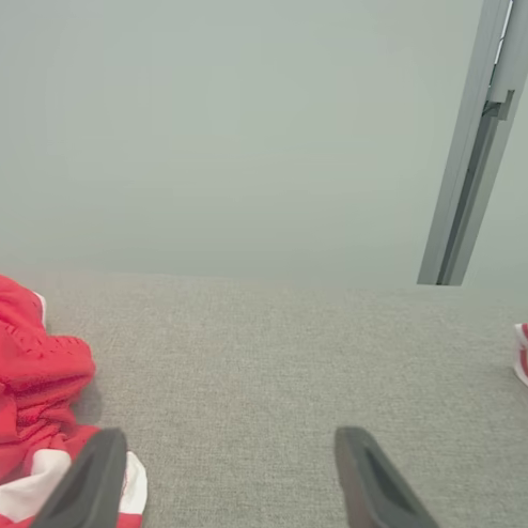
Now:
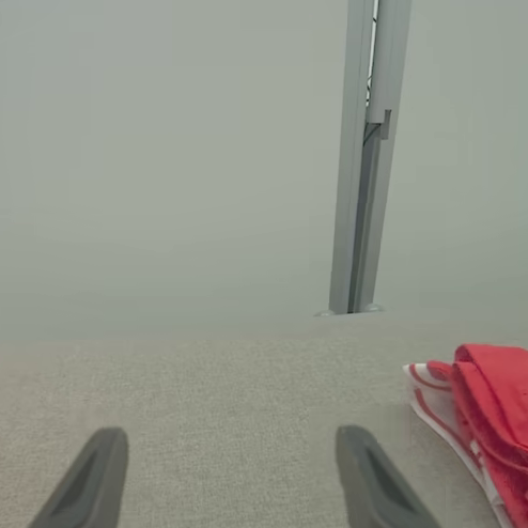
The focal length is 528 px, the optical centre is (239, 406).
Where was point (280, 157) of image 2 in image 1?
[394, 125]
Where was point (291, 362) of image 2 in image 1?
[394, 317]
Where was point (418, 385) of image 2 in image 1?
[526, 345]
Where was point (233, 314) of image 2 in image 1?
[321, 278]
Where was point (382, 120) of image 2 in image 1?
[503, 100]
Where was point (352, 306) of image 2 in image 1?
[439, 285]
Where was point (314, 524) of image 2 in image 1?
[416, 450]
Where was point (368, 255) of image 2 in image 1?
[464, 236]
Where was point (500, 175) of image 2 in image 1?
out of view
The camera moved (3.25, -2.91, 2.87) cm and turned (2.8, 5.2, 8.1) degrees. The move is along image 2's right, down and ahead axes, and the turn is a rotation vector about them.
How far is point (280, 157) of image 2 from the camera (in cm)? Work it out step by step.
Match in image 1: (394, 125)
Lens distortion: small
With the camera's turn undone = (394, 125) rotated by (-2.8, -5.2, -8.1) degrees = (303, 147)
Parallax in x = 303 - 280 = 23 px
Pixels from centre = 303 - 239 = 64 px
Depth = (focal length · move right - pixels from centre · move ahead) / parallax = (528 · 3.25 - 64 · 2.87) / 23 = (1716 - 183.68) / 23 = 1532.32 / 23 = 66.6 cm
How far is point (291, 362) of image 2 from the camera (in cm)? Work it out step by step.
Match in image 1: (394, 317)
Lens distortion: small
With the camera's turn undone = (394, 317) rotated by (-2.8, -5.2, -8.1) degrees = (331, 328)
Parallax in x = 331 - 291 = 40 px
Pixels from centre = 331 - 239 = 92 px
Depth = (focal length · move right - pixels from centre · move ahead) / parallax = (528 · 3.25 - 92 · 2.87) / 40 = (1716 - 264.04) / 40 = 1451.96 / 40 = 36.3 cm
